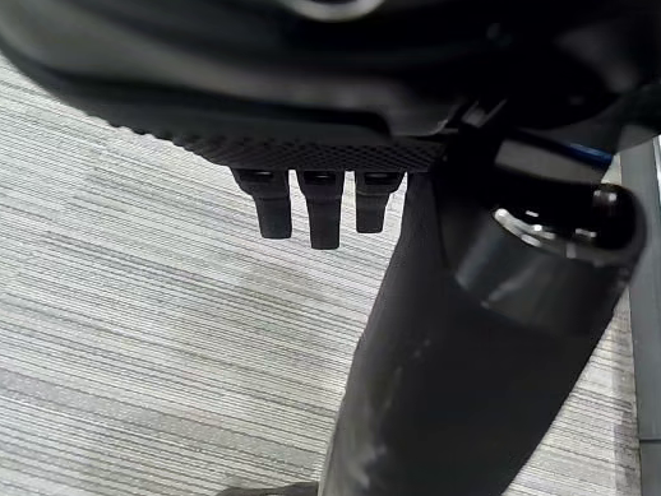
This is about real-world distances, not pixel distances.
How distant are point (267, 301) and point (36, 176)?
404 millimetres

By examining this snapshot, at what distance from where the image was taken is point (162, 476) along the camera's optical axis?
521 mm

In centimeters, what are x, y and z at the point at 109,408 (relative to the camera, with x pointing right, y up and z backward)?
(-28.7, -21.0, -54.0)

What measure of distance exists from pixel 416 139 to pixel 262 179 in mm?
52

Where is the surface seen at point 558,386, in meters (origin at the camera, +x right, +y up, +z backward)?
(0.048, -0.030, -0.079)

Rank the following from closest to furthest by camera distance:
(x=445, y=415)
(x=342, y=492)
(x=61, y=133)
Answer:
(x=445, y=415)
(x=342, y=492)
(x=61, y=133)

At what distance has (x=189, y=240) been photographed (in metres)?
0.64

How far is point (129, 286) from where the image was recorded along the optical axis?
599 millimetres

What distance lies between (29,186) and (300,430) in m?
0.55

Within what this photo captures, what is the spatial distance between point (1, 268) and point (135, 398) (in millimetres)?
265

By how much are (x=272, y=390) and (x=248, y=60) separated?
572 millimetres

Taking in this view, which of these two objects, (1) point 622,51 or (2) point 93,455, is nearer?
(1) point 622,51

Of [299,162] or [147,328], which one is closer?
[299,162]

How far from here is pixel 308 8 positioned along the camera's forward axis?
0.05m

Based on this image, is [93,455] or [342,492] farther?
[93,455]

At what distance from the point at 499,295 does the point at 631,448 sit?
758mm

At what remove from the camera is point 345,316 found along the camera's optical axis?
0.62 metres

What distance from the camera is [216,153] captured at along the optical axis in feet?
0.28

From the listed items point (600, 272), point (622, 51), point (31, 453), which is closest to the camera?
point (622, 51)

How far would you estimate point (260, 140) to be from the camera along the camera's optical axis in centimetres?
7.8

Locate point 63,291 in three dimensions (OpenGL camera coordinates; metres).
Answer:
(-0.374, -0.061, -0.584)

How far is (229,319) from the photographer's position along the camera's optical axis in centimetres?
60.1

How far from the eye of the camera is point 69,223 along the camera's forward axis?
2.033 feet
